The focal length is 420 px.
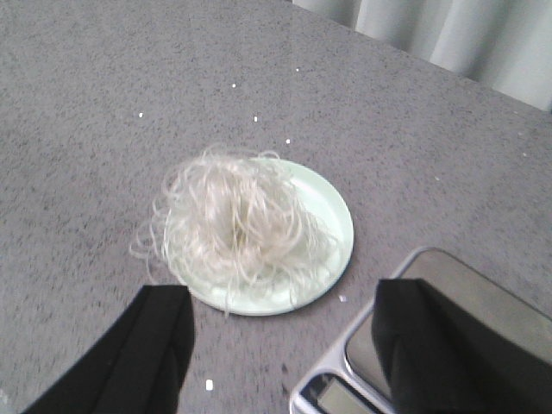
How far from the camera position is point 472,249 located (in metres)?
0.42

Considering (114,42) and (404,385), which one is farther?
(114,42)

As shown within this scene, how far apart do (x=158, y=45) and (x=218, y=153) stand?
9.73 inches

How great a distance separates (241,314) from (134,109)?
320 millimetres

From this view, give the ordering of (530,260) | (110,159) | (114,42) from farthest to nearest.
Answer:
1. (114,42)
2. (110,159)
3. (530,260)

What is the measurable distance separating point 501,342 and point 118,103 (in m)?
0.55

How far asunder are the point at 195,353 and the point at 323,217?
0.588ft

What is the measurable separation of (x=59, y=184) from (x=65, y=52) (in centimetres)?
25.7

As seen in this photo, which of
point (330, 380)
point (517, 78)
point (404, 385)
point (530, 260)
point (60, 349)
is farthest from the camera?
point (517, 78)

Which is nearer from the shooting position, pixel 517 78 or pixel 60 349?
pixel 60 349

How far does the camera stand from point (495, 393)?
0.07 m

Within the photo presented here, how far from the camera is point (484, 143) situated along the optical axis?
520 millimetres

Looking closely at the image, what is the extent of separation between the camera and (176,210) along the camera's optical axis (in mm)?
411

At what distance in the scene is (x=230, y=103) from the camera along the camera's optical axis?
0.56m

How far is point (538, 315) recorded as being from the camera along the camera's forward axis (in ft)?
1.13

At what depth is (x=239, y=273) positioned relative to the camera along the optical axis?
0.37m

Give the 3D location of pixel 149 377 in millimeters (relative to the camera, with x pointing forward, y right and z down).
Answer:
(76, -22, 32)

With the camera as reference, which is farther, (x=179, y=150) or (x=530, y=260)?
(x=179, y=150)

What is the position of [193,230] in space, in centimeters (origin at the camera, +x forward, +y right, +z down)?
(38.7, -7.3, 3.1)

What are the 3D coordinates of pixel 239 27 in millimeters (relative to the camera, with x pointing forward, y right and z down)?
(674, -54, -268)

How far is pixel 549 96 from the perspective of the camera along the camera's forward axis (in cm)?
54.5

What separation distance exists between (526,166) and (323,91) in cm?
26.2

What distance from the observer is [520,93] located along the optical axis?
1.875 feet
